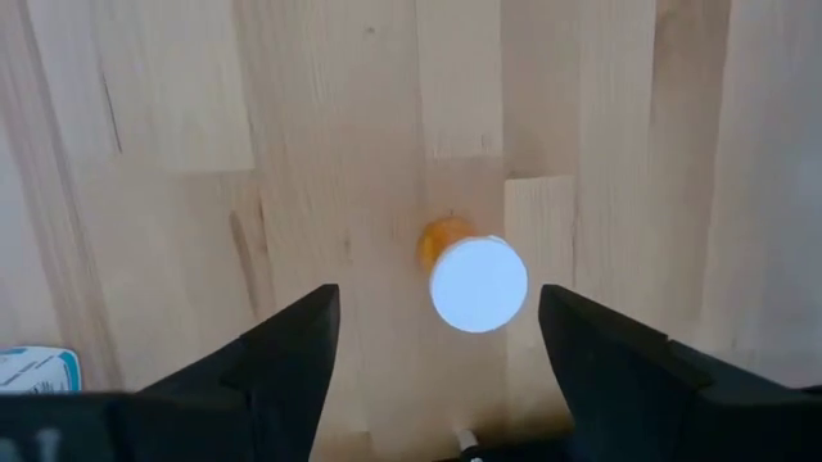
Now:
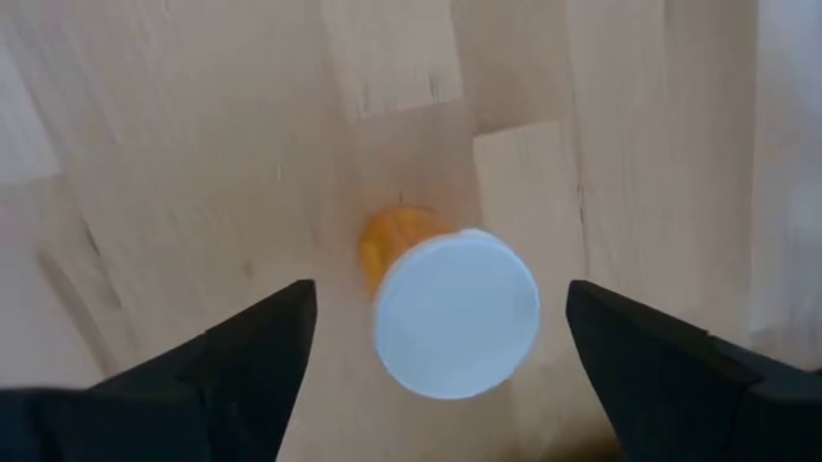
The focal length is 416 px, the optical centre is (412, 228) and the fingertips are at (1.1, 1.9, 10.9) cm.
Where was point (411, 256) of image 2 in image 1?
[453, 249]
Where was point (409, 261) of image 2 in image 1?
[451, 252]
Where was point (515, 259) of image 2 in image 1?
[519, 261]
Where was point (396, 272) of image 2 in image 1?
[443, 259]
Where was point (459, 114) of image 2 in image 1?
[497, 164]
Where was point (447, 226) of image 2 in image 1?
[480, 233]
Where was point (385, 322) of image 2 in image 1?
[436, 290]
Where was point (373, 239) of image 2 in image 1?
[429, 236]
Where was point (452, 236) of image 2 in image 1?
[481, 239]
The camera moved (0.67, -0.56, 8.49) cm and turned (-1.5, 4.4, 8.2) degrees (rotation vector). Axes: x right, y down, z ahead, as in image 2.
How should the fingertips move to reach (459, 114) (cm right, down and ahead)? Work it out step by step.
Same point in image 1: (497, 164)
Lens distortion: small
With the camera's turn undone = (497, 164) rotated by (1.5, -4.4, -8.2) degrees = (454, 145)
Parallax in y = 145 - 114 = 31 px
Pixels from centre = 145 - 228 = -83 px
Depth = (focal length * move down - pixels from centre * move ahead) / parallax = (416 * (-0.56) - (-83) * 8.49) / 31 = (-232.96 - (-704.67)) / 31 = 471.71 / 31 = 15.2 cm
Right of the camera = (x - centre x) * depth / focal length = (459 - 412) * 15.2 / 416 = 1.7 cm
Down from the camera = (y - centre y) * depth / focal length = (114 - 228) * 15.2 / 416 = -4.2 cm
Offset = (right, down, depth) - fingertips = (1.7, -4.2, 15.2) - (1.1, 1.9, 10.9) = (0.6, -6.1, 4.3) cm
Would closing now pinch that exact spot? no
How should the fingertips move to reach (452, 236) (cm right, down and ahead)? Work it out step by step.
Same point in image 1: (481, 239)
Lens distortion: small
With the camera's turn undone = (481, 239) rotated by (1.5, -4.4, -8.2) degrees = (449, 220)
Parallax in y = 220 - 236 = -16 px
Pixels from centre = 220 - 228 = -8 px
Depth = (focal length * move down - pixels from centre * move ahead) / parallax = (416 * (-0.56) - (-8) * 8.49) / (-16) = (-232.96 - (-67.92)) / (-16) = -165.04 / (-16) = 10.3 cm
Right of the camera = (x - centre x) * depth / focal length = (452 - 412) * 10.3 / 416 = 1.0 cm
Down from the camera = (y - centre y) * depth / focal length = (236 - 228) * 10.3 / 416 = 0.2 cm
Offset = (right, down, depth) - fingertips = (1.0, 0.2, 10.3) - (1.1, 1.9, 10.9) = (-0.1, -1.7, -0.6) cm
Would closing now pinch that exact spot? maybe
